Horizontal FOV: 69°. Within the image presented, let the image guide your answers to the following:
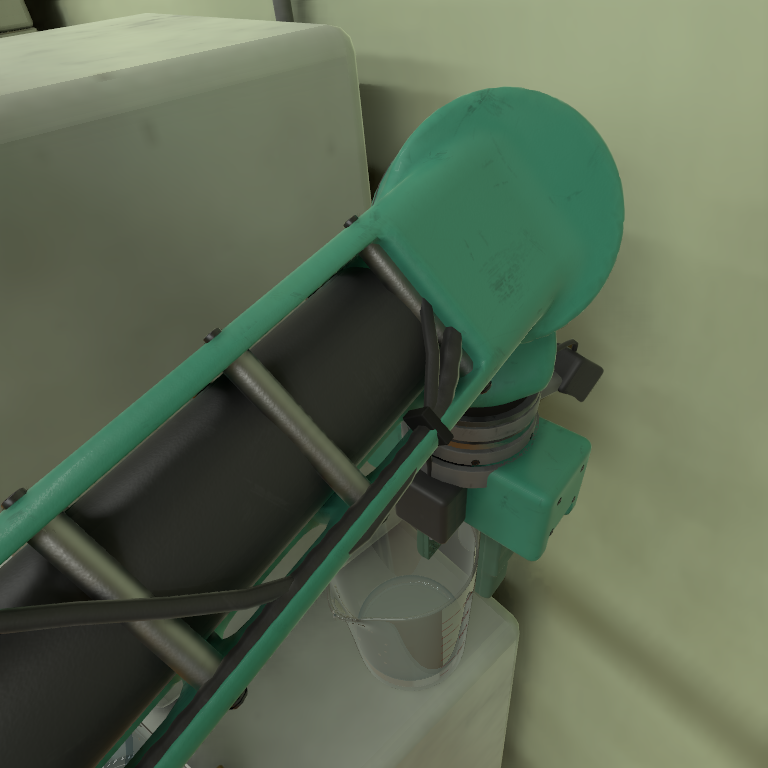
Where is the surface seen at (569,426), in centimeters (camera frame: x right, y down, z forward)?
(14.1, 3.2, 42.1)

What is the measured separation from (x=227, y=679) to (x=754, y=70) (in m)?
0.292

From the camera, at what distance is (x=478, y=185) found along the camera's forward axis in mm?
170

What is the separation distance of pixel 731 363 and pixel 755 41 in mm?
152

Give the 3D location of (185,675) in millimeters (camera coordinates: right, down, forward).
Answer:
(-42, 61, 116)

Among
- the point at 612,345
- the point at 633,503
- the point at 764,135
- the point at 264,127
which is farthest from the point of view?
the point at 633,503

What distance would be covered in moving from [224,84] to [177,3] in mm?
392

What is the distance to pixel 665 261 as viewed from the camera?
30.0 centimetres

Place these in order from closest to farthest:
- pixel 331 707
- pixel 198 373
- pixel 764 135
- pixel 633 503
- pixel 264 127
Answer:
pixel 198 373, pixel 764 135, pixel 264 127, pixel 633 503, pixel 331 707

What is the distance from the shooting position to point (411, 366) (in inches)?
6.31

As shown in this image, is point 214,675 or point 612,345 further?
point 612,345

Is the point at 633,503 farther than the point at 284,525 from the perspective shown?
Yes

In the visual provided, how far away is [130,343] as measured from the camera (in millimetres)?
311

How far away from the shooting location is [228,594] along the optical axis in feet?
0.393

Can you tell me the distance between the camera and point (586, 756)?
0.682 metres

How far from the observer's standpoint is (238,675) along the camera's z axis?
0.380 feet

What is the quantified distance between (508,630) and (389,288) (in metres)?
0.453

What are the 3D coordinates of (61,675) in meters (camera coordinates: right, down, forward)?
(-0.062, 0.056, 0.107)

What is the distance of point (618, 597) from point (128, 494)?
1.527 feet

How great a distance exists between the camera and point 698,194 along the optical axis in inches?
10.65

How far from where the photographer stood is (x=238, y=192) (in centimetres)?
31.3

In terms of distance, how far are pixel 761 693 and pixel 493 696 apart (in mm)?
246

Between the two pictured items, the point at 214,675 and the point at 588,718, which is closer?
the point at 214,675
